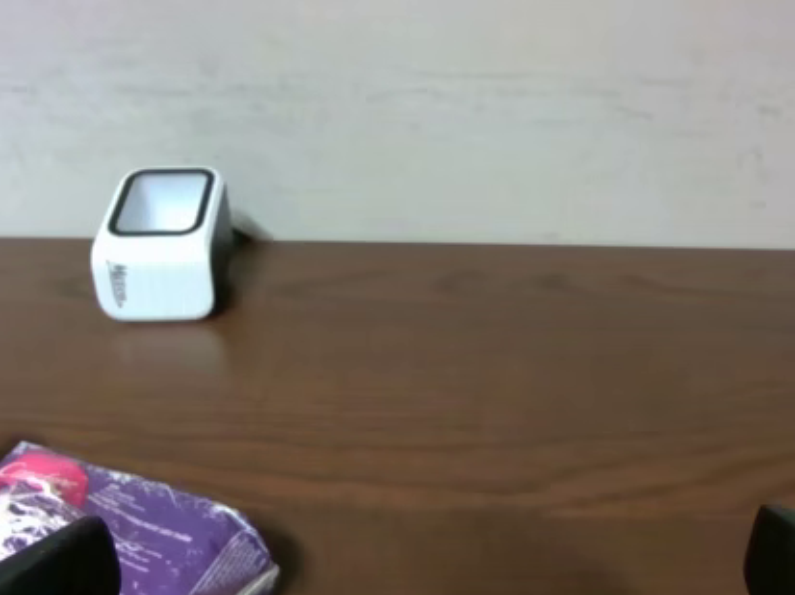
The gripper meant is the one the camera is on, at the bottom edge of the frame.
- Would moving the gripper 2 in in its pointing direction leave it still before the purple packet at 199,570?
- yes
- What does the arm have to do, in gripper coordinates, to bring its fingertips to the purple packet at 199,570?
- Go 3.1 in to the left, 3.7 in down and 3.7 in forward.
